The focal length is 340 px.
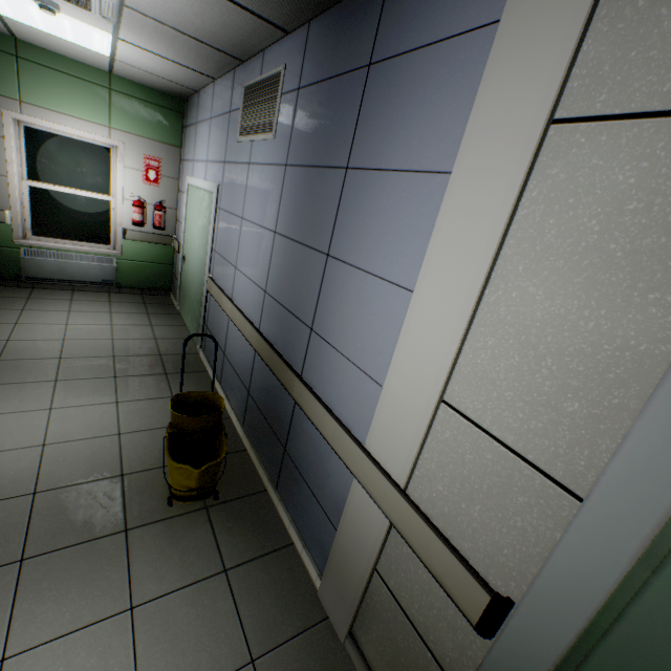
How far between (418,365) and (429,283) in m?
0.34

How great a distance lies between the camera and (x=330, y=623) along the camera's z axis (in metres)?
1.96

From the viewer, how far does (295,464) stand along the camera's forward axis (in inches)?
94.0

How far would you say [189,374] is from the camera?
4062 millimetres

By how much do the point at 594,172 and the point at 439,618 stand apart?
170 centimetres

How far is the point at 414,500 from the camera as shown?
148 centimetres

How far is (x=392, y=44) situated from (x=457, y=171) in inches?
32.9

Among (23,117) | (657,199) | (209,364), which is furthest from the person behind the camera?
(23,117)

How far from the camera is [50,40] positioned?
156 inches

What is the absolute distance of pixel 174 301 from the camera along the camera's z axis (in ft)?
20.1

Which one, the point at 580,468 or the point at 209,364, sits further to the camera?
the point at 209,364

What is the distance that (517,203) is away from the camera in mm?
1101

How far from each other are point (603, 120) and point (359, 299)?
1.13 metres

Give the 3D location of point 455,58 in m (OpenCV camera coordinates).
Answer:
(0.47, -1.07, 1.30)

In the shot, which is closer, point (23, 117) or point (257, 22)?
point (257, 22)

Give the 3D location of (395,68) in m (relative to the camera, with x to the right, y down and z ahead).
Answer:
(0.28, -1.24, 1.56)

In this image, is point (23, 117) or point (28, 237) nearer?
point (23, 117)

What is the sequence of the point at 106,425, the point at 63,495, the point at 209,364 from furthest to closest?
1. the point at 209,364
2. the point at 106,425
3. the point at 63,495

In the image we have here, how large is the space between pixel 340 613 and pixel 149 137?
6571 mm

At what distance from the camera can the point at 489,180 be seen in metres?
1.16

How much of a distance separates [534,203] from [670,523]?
93 cm

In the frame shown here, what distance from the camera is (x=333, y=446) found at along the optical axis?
1892 millimetres

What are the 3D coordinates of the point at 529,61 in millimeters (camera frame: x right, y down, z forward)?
(609, -858, 1050)
